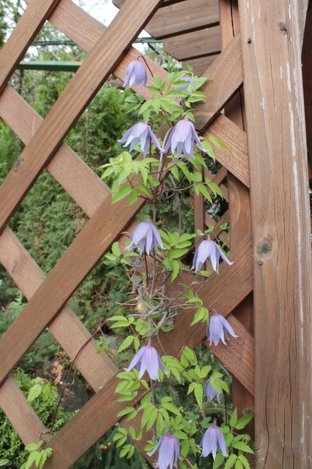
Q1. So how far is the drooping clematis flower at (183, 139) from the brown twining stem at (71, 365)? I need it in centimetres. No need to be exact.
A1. Approximately 35 cm.

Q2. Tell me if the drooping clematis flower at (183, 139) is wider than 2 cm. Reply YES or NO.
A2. YES.

